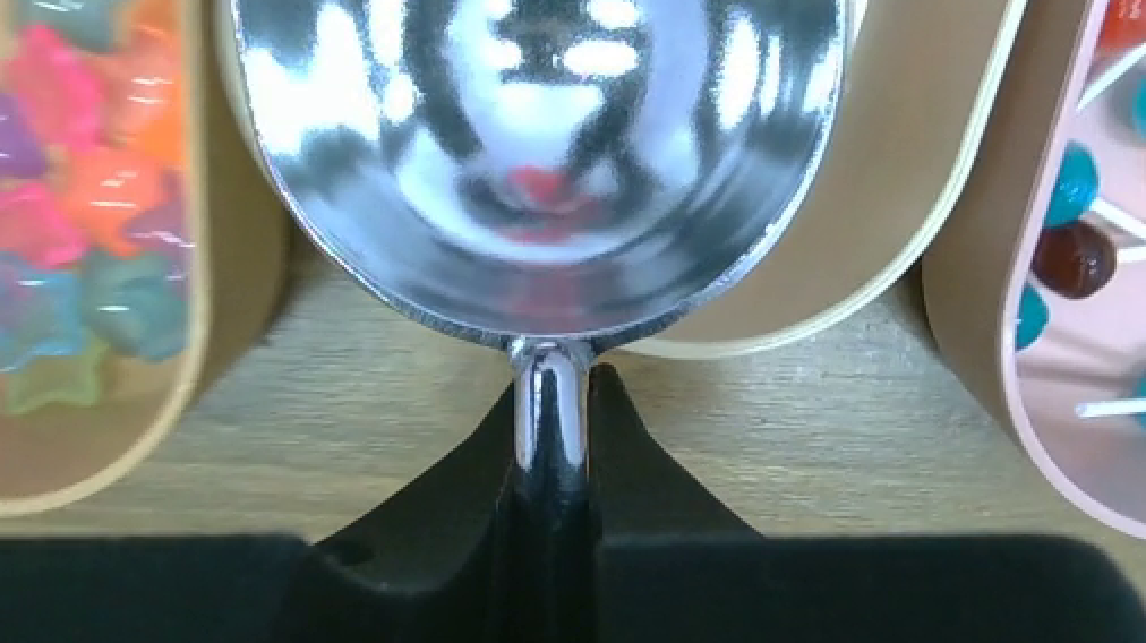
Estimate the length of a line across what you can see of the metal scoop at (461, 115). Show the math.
True size ≈ 6.6 cm
Endpoints: (252, 115), (832, 115)
Size in the image = 832 − 252 = 580 px
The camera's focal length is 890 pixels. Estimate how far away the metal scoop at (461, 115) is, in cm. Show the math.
Depth = focal length × true size ÷ size in the image = 890 × 6.6 ÷ 580 = 10.1 cm
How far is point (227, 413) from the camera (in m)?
0.175
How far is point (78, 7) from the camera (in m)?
0.147
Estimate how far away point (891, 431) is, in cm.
17.6
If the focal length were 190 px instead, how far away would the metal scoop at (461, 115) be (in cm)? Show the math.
Depth = focal length × true size ÷ size in the image = 190 × 6.6 ÷ 580 = 2.2 cm
